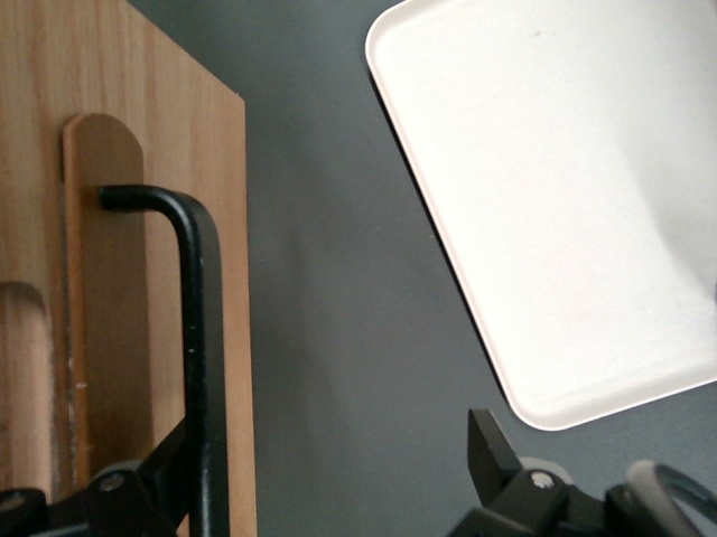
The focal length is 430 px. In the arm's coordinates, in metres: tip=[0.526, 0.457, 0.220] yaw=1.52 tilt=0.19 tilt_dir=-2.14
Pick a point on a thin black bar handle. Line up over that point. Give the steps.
Thin black bar handle: at (197, 336)
Spot straight below the gripper: (397, 317)
Offset right in the image ≈ -0.029 m
Offset up in the image ≈ 0.037 m (as if seen from straight overhead; perspective puts the point's pixel below the landing spot)
Image right, in the arm's axes = (cos(yaw), sin(yaw)) = (cos(1.52), sin(1.52)) = (0.051, 0.999)
Image up, in the arm's axes = (-sin(yaw), cos(yaw)) = (-0.999, 0.051)
Move = offset right × image right + offset up × image up = -0.029 × (0.051, 0.999) + 0.037 × (-0.999, 0.051) = (-0.038, -0.027) m
Target = tip + move = (0.526, 0.457) + (-0.038, -0.027) = (0.488, 0.430) m
Length of the move = √((-0.038)² + (-0.027)²) = 0.047 m
Lined up already (within 0.02 m)? 0.047 ≥ 0.02, so no
